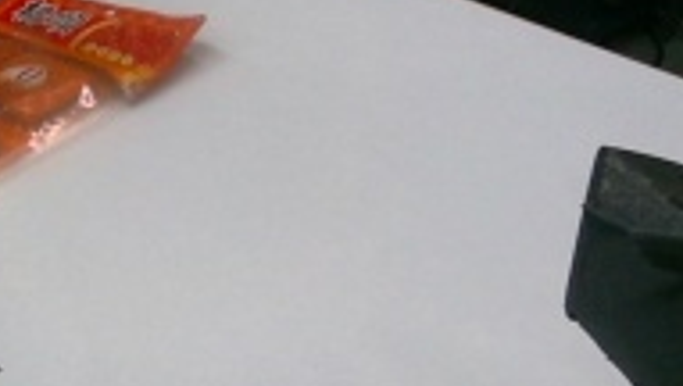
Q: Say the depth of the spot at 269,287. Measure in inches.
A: 14.1 in, roughly.
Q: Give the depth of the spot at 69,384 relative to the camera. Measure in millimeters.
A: Roughly 306 mm.
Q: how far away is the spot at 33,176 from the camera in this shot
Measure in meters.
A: 0.413 m.
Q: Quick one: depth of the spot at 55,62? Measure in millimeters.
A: It's 482 mm away.
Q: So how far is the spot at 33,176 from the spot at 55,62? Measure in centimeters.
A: They're about 10.4 cm apart.
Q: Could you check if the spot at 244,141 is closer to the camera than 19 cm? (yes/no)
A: no
